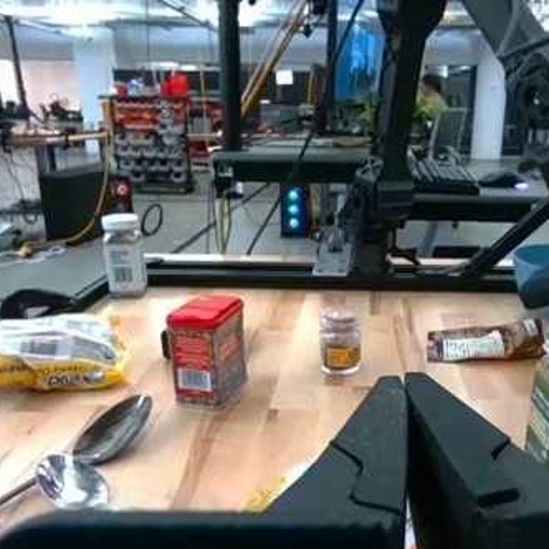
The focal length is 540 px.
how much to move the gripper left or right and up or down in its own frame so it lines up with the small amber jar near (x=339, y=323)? 1 inch left, 5 inches down
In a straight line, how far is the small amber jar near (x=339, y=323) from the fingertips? 16 inches
